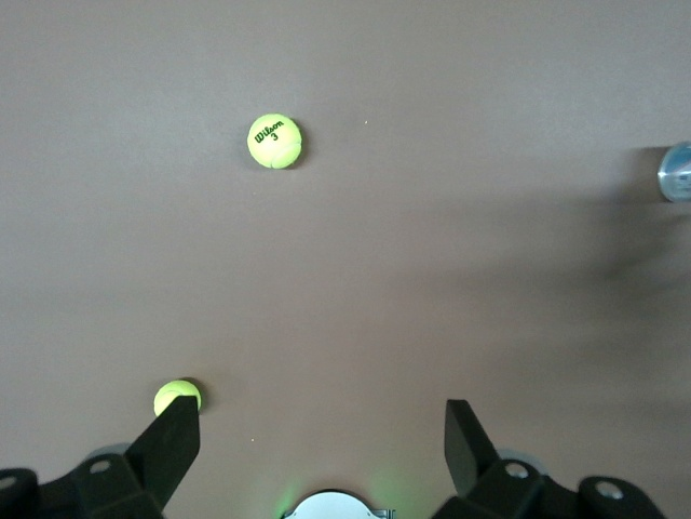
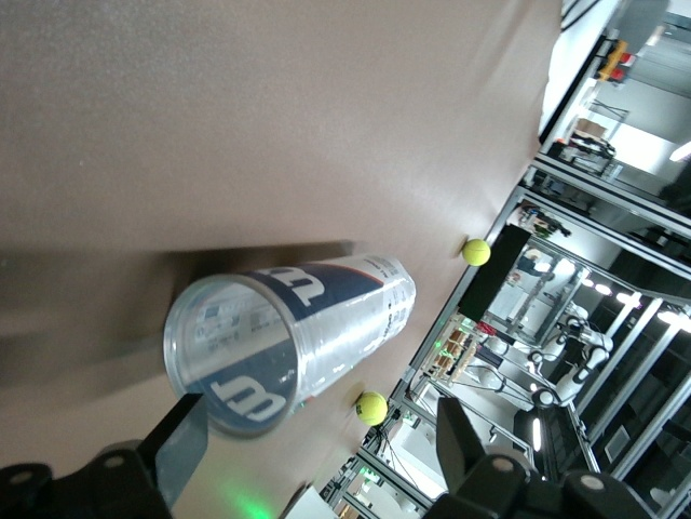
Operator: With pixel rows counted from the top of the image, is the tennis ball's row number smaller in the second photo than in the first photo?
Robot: no
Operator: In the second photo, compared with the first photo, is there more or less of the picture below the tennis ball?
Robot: less
